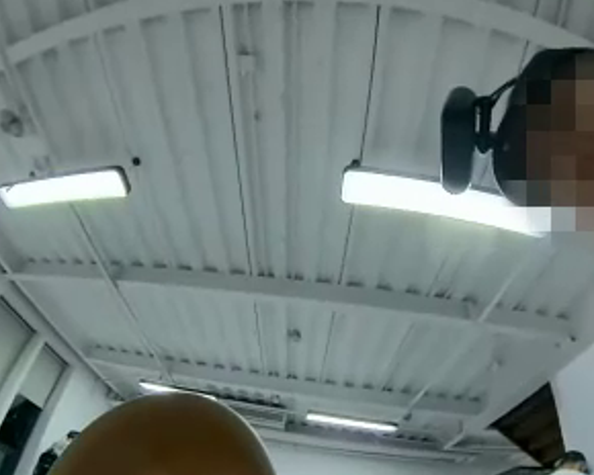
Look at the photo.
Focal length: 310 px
Camera-wise, the spot at pixel <506, 344> or the spot at pixel <304, 381>, which is closer? Tell me briefly.
The spot at pixel <506, 344>.
So which is further, the spot at pixel <443, 224> or the spot at pixel <416, 441>? Tell me briefly.
The spot at pixel <416, 441> lies farther out.
Would you say the spot at pixel <5, 213> is behind the spot at pixel <414, 459>, depth-wise, from the camera's view?
nope
Say the depth of the spot at pixel <76, 390>. Tell me briefly.
Close to 3.55m.
how far away is the spot at pixel <414, 459> from the spot at pixel <443, 224>
Tell me briefly.
~4.02m
